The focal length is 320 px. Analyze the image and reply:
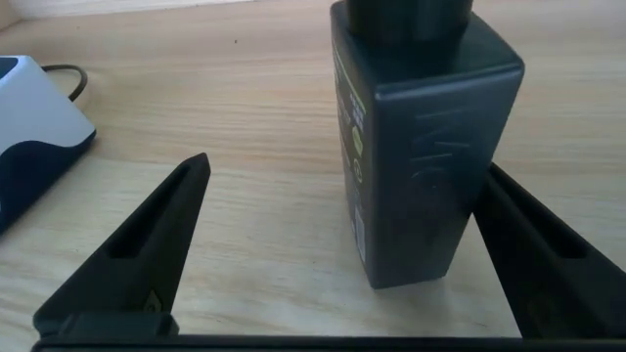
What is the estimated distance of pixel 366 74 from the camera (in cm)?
6.7

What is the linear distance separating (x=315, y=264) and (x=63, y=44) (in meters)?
0.496

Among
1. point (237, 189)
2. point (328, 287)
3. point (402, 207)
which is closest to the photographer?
point (402, 207)

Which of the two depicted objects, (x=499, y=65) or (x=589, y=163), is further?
(x=589, y=163)

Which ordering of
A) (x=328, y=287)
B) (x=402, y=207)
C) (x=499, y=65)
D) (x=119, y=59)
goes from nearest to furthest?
(x=499, y=65), (x=402, y=207), (x=328, y=287), (x=119, y=59)

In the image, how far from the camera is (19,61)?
192 mm

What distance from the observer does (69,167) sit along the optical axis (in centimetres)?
22.1

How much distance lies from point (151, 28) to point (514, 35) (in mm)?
411

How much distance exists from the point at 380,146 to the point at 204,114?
19.9 cm

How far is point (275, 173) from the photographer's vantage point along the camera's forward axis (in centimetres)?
18.6

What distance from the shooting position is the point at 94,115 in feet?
0.878

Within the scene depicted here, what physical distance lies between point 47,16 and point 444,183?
64.6 cm

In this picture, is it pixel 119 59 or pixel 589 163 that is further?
pixel 119 59

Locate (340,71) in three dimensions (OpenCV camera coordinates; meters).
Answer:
(0.007, -0.029, 0.089)

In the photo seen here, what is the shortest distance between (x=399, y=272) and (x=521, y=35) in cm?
24.8

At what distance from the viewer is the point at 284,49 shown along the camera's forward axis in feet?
0.983

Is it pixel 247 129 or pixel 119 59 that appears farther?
pixel 119 59

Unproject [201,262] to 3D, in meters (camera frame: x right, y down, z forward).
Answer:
(-0.055, 0.042, 0.151)

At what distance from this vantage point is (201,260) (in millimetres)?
152

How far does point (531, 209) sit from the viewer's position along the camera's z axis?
0.087 m

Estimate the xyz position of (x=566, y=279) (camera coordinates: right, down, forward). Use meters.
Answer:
(0.054, 0.022, 0.068)

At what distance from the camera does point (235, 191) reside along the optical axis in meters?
0.181

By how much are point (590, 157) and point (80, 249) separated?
0.890 ft
